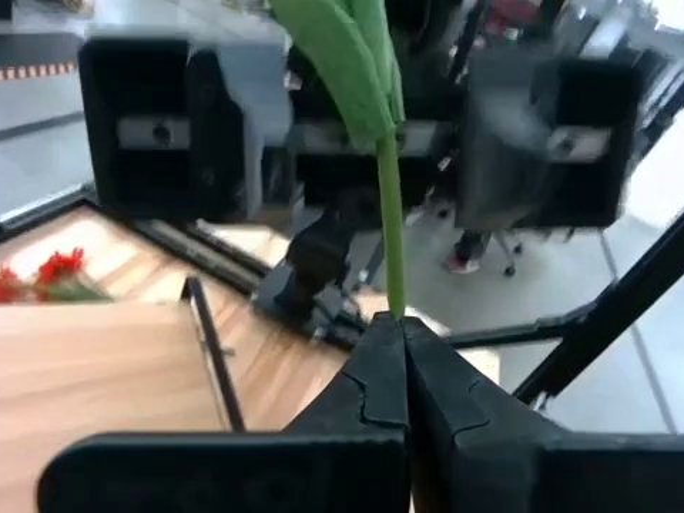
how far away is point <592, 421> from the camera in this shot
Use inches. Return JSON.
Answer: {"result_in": 84.1}
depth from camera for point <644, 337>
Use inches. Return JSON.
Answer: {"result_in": 118.4}
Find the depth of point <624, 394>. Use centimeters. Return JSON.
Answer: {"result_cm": 242.0}
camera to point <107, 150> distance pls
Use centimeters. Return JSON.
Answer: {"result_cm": 15.6}
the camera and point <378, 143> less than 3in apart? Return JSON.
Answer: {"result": false}
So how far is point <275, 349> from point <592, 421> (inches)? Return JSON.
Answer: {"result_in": 81.6}
